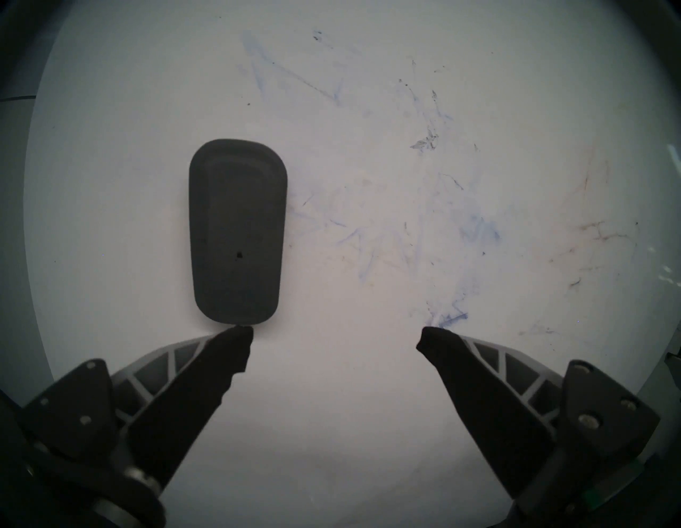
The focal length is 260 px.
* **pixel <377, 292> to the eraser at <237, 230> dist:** 5 in.
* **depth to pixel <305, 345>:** 9 in.
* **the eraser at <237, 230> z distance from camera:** 6 in.
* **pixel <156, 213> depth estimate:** 7 in.
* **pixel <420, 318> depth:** 9 in.
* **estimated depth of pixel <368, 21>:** 6 in.
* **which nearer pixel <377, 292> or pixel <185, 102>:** Pixel <185, 102>.
